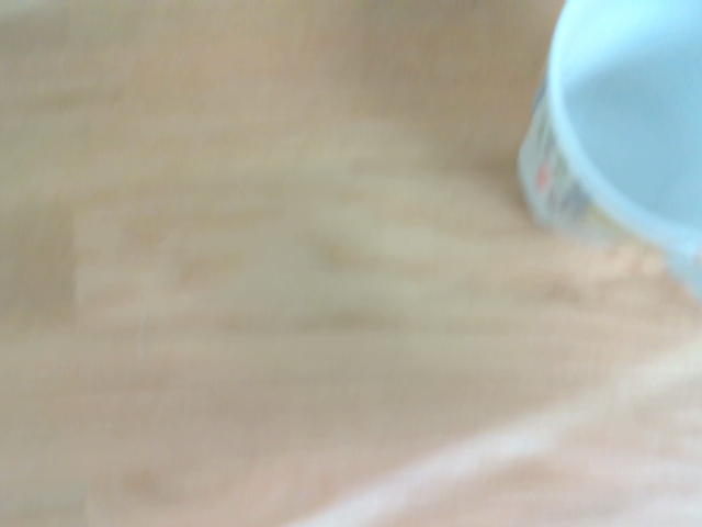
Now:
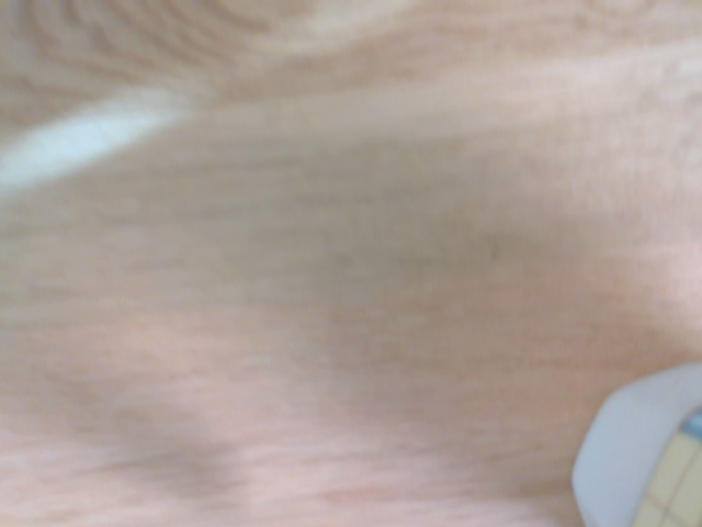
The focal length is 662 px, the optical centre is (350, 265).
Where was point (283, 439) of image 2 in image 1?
[325, 141]
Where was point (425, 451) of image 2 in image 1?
[421, 155]
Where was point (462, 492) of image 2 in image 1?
[445, 183]
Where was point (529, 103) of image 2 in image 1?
out of view
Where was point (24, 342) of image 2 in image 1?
[156, 66]
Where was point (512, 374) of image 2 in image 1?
[482, 106]
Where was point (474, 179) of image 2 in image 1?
out of view
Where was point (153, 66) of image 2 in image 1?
out of view
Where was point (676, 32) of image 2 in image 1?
out of view
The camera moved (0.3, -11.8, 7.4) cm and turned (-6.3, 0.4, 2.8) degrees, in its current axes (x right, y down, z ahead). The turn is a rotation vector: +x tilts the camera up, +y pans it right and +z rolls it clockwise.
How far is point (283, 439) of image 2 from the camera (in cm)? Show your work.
In image 1: (325, 141)
Lens distortion: small
With the camera's turn undone = (325, 141) rotated by (6.3, -0.4, -2.8) degrees = (312, 65)
Parallax in y = 65 − 439 = -374 px
Pixels from centre = 65 − 265 = -200 px
Depth = (focal length × move down − pixels from centre × move ahead) ÷ parallax = (662 × (-11.8) − (-200) × 7.4) ÷ (-374) = (-7811.6 − (-1480)) ÷ (-374) = -6331.6 ÷ (-374) = 16.9 cm
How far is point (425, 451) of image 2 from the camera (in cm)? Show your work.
In image 1: (421, 155)
Lens distortion: small
With the camera's turn undone = (421, 155) rotated by (6.3, -0.4, -2.8) degrees = (411, 75)
Parallax in y = 75 − 451 = -376 px
Pixels from centre = 75 − 265 = -190 px
Depth = (focal length × move down − pixels from centre × move ahead) ÷ parallax = (662 × (-11.8) − (-190) × 7.4) ÷ (-376) = (-7811.6 − (-1406)) ÷ (-376) = -6405.6 ÷ (-376) = 17.0 cm
